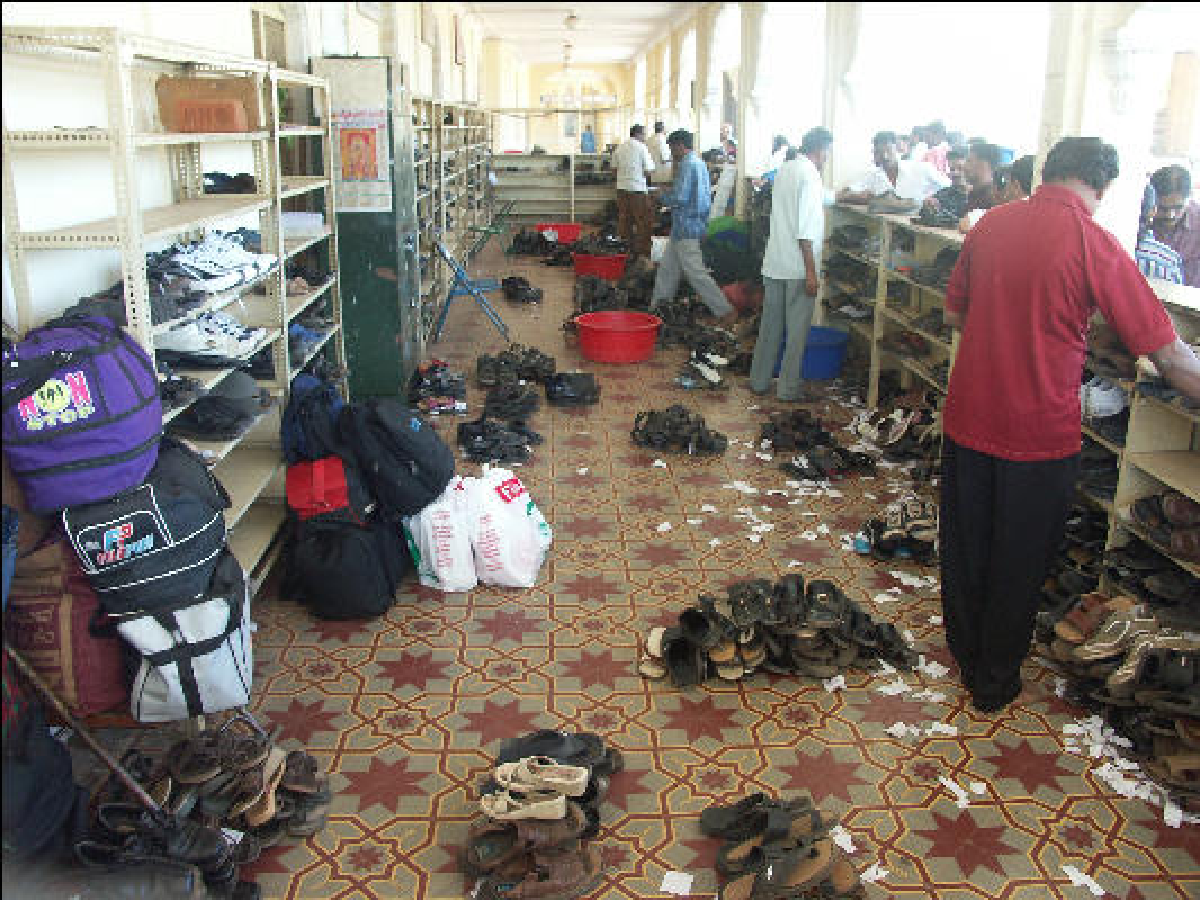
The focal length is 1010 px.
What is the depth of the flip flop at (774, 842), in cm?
302.1
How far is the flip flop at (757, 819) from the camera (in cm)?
317.6
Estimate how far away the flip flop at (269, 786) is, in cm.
312.1
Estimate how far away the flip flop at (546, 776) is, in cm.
314.6
